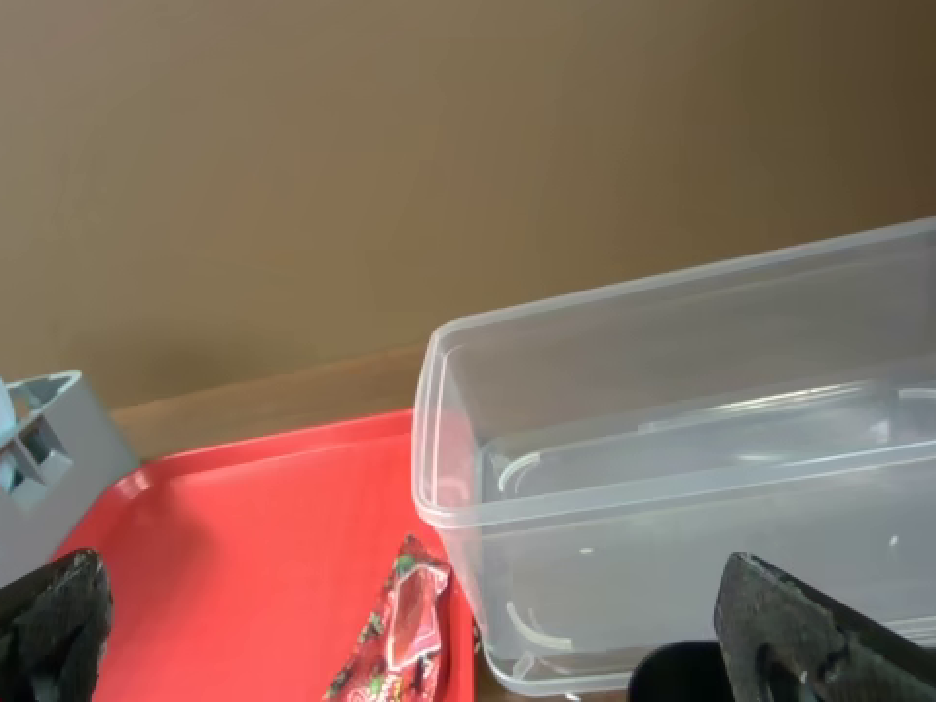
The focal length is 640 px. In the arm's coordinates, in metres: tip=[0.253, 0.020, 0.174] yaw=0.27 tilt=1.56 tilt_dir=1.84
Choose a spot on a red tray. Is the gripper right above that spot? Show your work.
Red tray: at (248, 533)
Where the gripper would land: below the picture
Error right in the picture ≈ -0.166 m
Error up in the picture ≈ 0.261 m
Picture right, in the arm's axes = (cos(yaw), sin(yaw)) = (cos(0.27), sin(0.27)) = (0.964, 0.267)
Picture up, in the arm's axes = (-sin(yaw), cos(yaw)) = (-0.267, 0.964)
Move = error right * picture right + error up * picture up = -0.166 * (0.964, 0.267) + 0.261 * (-0.267, 0.964) = (-0.230, 0.207) m
Target = tip + move = (0.253, 0.020) + (-0.230, 0.207) = (0.023, 0.227) m
Length of the move = sqrt((-0.230)^2 + 0.207^2) = 0.309 m
Lined up (within 0.02 m)? 0.309 >= 0.02, so no
